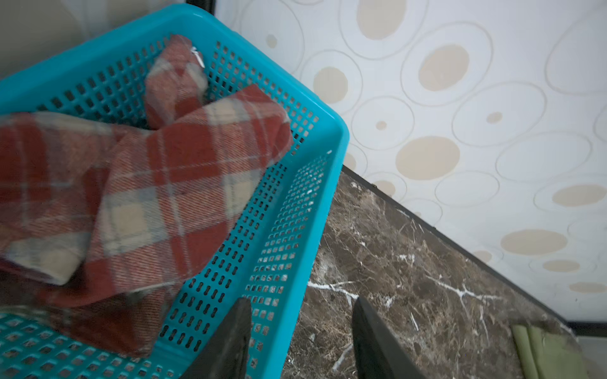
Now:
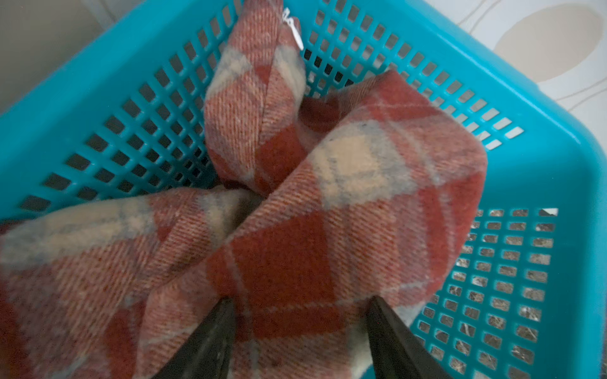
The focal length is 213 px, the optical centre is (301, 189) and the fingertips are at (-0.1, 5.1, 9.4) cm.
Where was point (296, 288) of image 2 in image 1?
[195, 156]
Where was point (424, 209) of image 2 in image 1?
[253, 126]
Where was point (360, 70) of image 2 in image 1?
[241, 85]
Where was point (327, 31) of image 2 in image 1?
[220, 62]
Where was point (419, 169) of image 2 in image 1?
[253, 114]
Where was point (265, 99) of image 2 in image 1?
[180, 82]
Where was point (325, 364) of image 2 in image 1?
[210, 192]
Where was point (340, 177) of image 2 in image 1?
[217, 114]
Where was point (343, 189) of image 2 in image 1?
[218, 119]
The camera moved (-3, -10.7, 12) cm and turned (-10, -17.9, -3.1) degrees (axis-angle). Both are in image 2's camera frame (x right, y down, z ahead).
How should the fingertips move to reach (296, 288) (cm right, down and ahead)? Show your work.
Same point in image 1: (195, 156)
Lens distortion: small
Without the rotation = (195, 156) rotated by (10, 17.9, 3.1) degrees = (269, 118)
Parallax in y = 118 − 288 = -170 px
Pixels from centre = 118 − 189 = -71 px
Depth = (focal length × move down − pixels from centre × move ahead) ÷ parallax = (213 × (-10.7) − (-71) × 12) ÷ (-170) = (-2279.1 − (-852)) ÷ (-170) = -1427.1 ÷ (-170) = 8.4 cm
Right of the camera ≈ -0.2 cm
Down from the camera ≈ 3.7 cm
From the fingertips = (right, down, depth) − fingertips = (-0.2, 3.7, 8.4) − (-0.1, 5.1, 9.4) = (-0.1, -1.4, -1.0) cm
Would closing now pinch that exact spot? maybe
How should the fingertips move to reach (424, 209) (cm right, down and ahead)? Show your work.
Same point in image 1: (253, 126)
Lens distortion: small, but non-square pixels can throw off triangulation
Depth ≈ 9.5 cm
Right of the camera = (x − centre x) × depth ÷ focal length = (424 − 301) × 9.5 ÷ 213 = 5.5 cm
Down from the camera = (y − centre y) × depth ÷ focal length = (209 − 189) × 9.5 ÷ 213 = 0.9 cm
From the fingertips = (right, down, depth) − fingertips = (5.5, 0.9, 9.5) − (-0.1, 5.1, 9.4) = (5.6, -4.2, 0.1) cm
Would closing now pinch that exact spot? no
